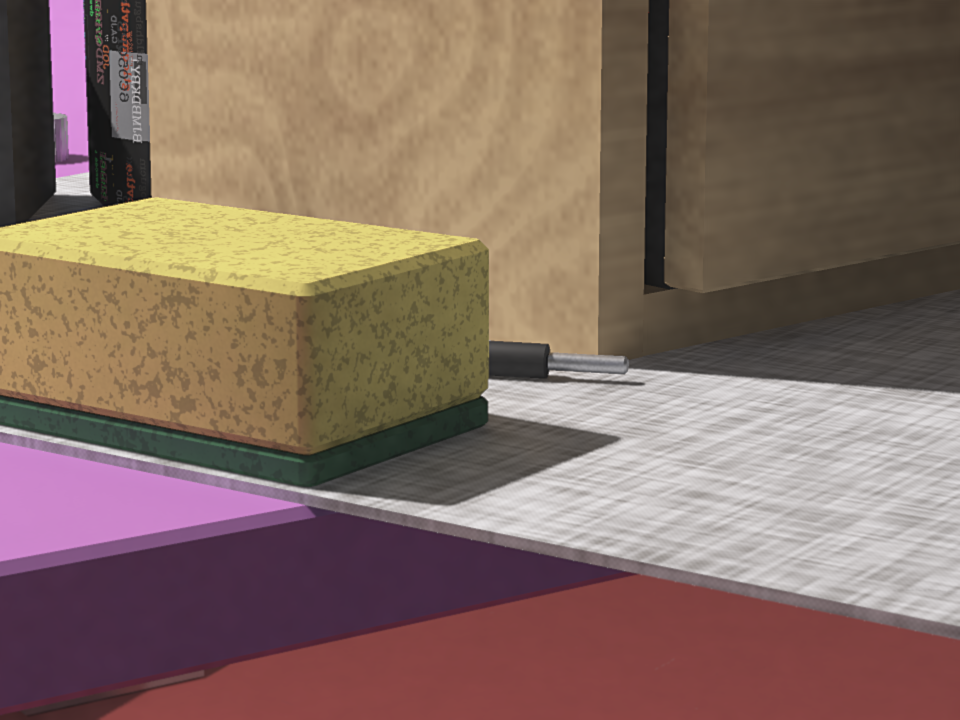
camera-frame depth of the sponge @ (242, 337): 47.3 cm
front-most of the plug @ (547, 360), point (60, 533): point (60, 533)
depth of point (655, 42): 57.3 cm
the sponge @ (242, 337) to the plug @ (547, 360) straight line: 10.1 cm
